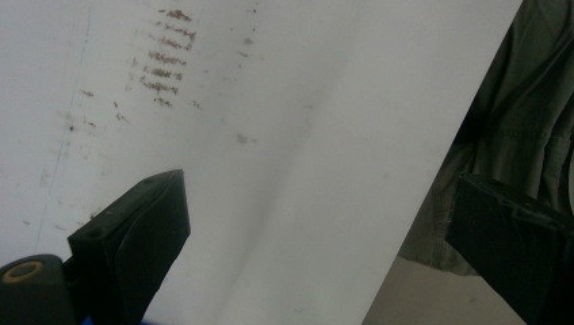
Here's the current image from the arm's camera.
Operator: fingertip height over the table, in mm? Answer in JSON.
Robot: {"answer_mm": 129}
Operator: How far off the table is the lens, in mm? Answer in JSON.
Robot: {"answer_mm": 239}
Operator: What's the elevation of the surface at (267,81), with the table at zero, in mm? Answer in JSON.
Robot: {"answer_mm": 0}
